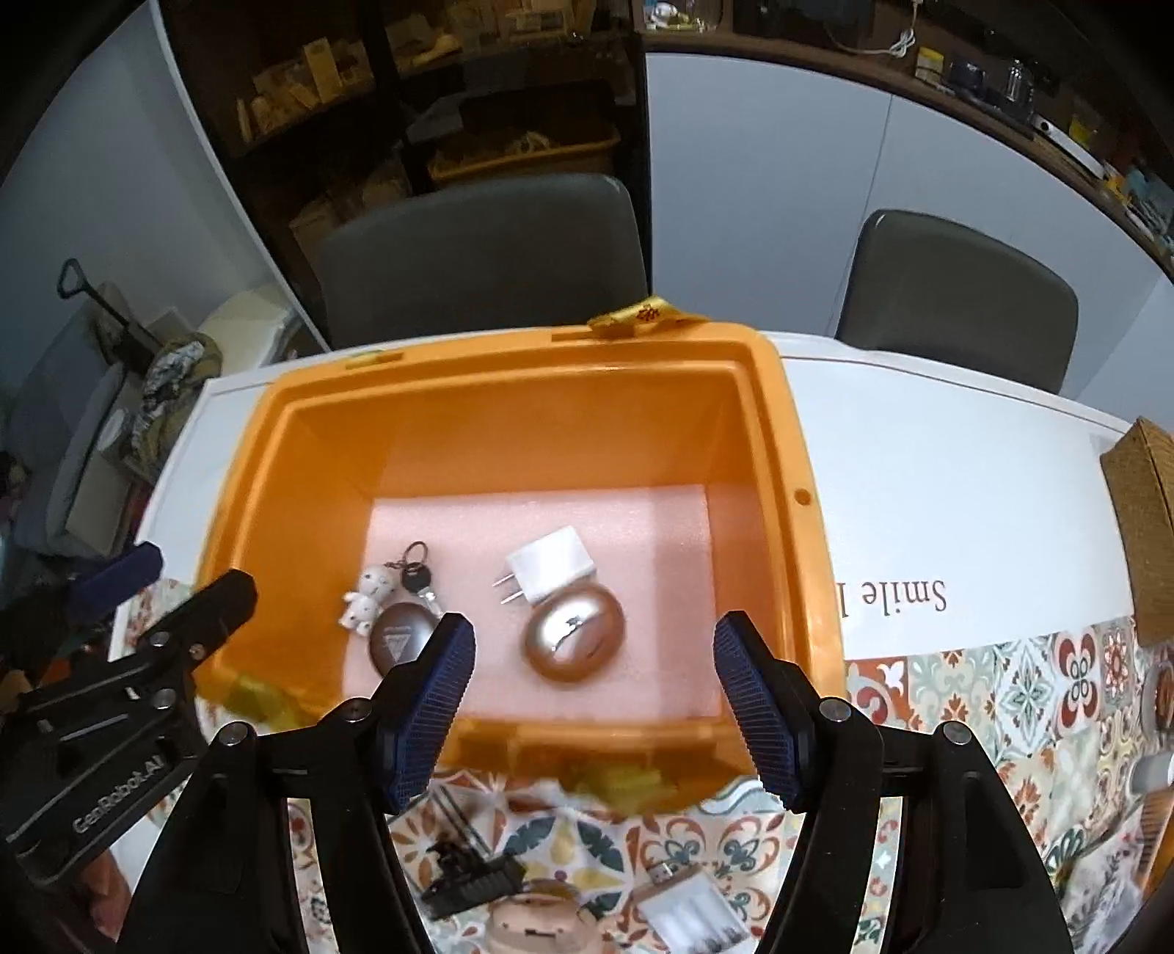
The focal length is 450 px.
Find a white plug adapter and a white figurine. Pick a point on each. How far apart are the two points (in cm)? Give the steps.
White plug adapter: pixel (551, 569), depth ≈ 27.1 cm
White figurine: pixel (362, 603), depth ≈ 27.3 cm
Gap across the image ≈ 13.3 cm
Depth gap = 27.3 - 27.1 = 0.2 cm
Total distance = sqrt(gap across the image^2 + depth gap^2) = sqrt(13.3^2 + 0.2^2) = 13.3 cm
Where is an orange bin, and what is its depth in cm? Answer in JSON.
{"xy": [799, 470], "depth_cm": 16.4}
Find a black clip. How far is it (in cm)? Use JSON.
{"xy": [469, 877], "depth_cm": 19.6}
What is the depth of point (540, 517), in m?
0.32
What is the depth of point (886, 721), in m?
0.24
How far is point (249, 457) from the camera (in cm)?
20.3
